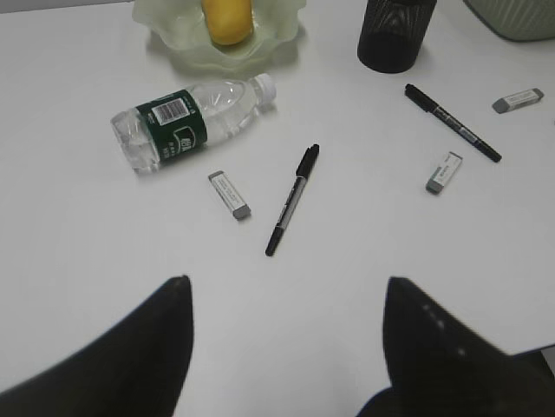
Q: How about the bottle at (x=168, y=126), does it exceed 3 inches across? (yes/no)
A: No.
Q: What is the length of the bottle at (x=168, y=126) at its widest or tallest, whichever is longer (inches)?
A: 6.8 inches.
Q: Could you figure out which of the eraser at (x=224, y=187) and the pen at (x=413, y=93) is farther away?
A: The pen.
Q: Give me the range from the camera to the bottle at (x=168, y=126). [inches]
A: 16.2 inches.
